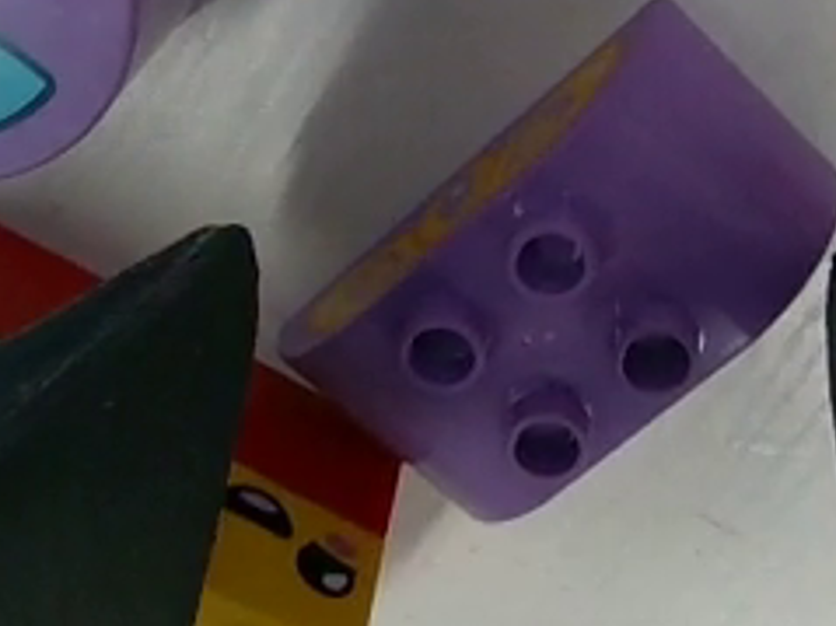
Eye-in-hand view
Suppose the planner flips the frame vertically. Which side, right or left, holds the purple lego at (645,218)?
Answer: Right.
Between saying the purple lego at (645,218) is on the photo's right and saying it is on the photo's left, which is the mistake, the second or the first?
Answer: The second.
